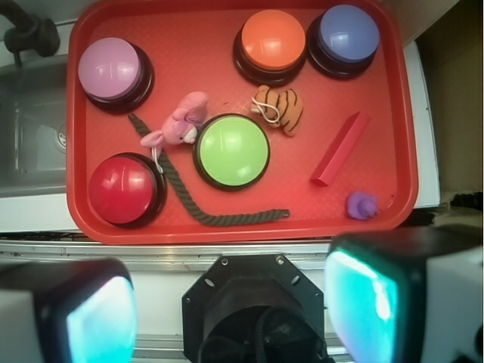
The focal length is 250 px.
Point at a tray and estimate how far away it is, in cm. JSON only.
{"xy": [185, 35], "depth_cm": 30.2}
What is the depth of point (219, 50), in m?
0.303
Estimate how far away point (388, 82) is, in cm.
30.5
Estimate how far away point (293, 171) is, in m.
0.298
